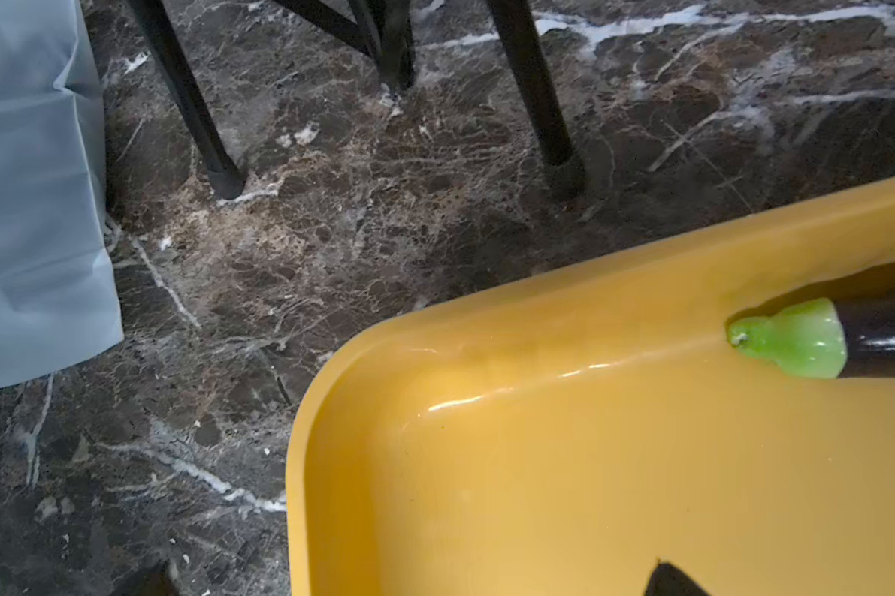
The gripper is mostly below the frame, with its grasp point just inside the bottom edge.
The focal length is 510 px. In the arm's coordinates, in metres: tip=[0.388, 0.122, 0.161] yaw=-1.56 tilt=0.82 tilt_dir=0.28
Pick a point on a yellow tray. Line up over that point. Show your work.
Yellow tray: pixel (542, 435)
Where the gripper would land: (487, 529)
Offset right in the image ≈ 0.026 m
Offset up in the image ≈ 0.038 m
Image right, in the arm's axes = (cos(yaw), sin(yaw)) = (cos(-1.56), sin(-1.56)) = (0.011, -1.000)
Image up, in the arm's axes = (-sin(yaw), cos(yaw)) = (1.000, 0.011)
Move = offset right × image right + offset up × image up = 0.026 × (0.011, -1.000) + 0.038 × (1.000, 0.011) = (0.038, -0.026) m
Goal = tip + move = (0.388, 0.122) + (0.038, -0.026) = (0.426, 0.096) m
Length of the move = √(0.038² + (-0.026)²) = 0.046 m
Lined up to begin with (within 0.02 m)? 0.046 ≥ 0.02, so no
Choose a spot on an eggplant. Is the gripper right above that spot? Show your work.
Eggplant: pixel (888, 329)
Where the gripper would land: (487, 529)
Offset right in the image ≈ 0.150 m
Offset up in the image ≈ 0.068 m
Image right, in the arm's axes = (cos(yaw), sin(yaw)) = (cos(-1.56), sin(-1.56)) = (0.011, -1.000)
Image up, in the arm's axes = (-sin(yaw), cos(yaw)) = (1.000, 0.011)
Move = offset right × image right + offset up × image up = 0.150 × (0.011, -1.000) + 0.068 × (1.000, 0.011) = (0.070, -0.149) m
Goal = tip + move = (0.388, 0.122) + (0.070, -0.149) = (0.458, -0.027) m
Length of the move = √(0.070² + (-0.149)²) = 0.165 m
Lined up (within 0.02 m)? 0.165 ≥ 0.02, so no
